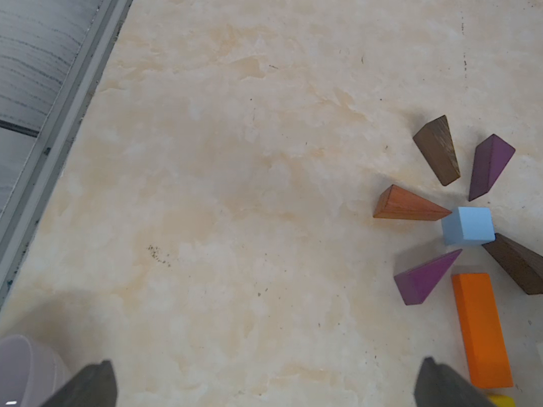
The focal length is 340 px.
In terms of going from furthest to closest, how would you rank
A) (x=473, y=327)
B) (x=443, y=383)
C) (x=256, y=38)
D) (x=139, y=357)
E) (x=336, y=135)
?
(x=256, y=38) → (x=336, y=135) → (x=473, y=327) → (x=139, y=357) → (x=443, y=383)

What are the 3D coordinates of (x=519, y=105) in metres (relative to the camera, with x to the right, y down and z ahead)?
(0.282, -0.107, 0.395)

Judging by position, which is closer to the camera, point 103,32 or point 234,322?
point 234,322

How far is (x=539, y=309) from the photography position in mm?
334

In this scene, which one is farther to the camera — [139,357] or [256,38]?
[256,38]

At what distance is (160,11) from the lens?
38.1 cm

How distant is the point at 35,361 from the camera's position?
21.7 cm

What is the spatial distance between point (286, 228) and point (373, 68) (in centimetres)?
20.6

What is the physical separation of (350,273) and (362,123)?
0.150 m

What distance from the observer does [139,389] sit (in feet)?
0.923

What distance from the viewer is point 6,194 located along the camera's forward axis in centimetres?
34.4

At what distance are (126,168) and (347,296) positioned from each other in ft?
0.787

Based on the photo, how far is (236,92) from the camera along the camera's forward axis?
14.25 inches

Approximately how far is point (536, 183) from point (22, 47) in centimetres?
54.8

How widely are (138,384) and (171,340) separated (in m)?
0.040

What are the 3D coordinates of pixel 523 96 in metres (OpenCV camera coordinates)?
(0.289, -0.117, 0.399)

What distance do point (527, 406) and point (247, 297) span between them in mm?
255

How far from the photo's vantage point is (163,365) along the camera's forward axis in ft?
0.943

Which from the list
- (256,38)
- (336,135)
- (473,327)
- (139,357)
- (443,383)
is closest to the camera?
(443,383)

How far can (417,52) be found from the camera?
40.1cm

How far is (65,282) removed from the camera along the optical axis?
0.969 feet

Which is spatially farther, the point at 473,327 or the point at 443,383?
the point at 473,327

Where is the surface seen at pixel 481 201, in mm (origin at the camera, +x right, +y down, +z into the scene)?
(213, -3, 357)
